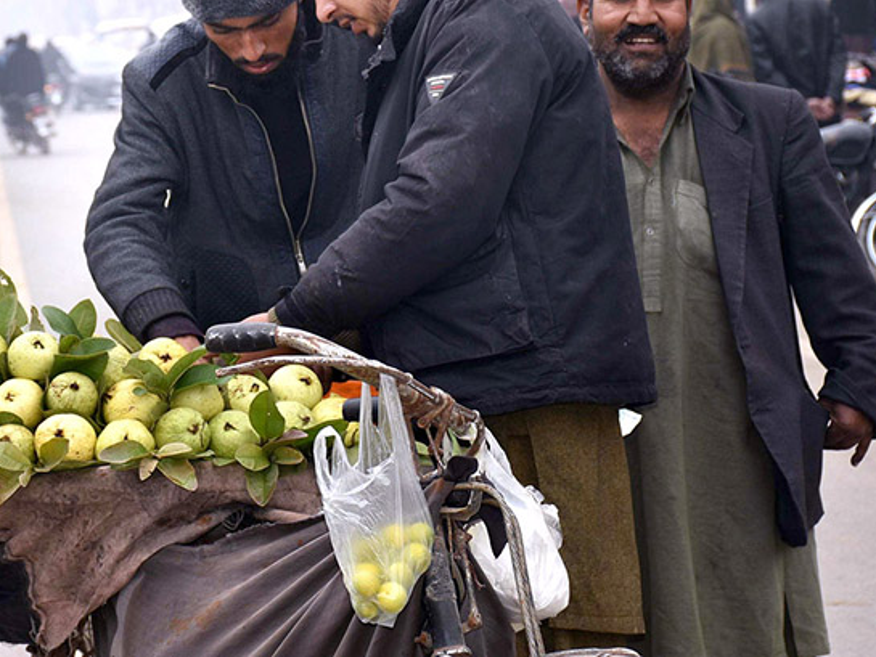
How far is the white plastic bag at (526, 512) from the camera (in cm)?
261.5
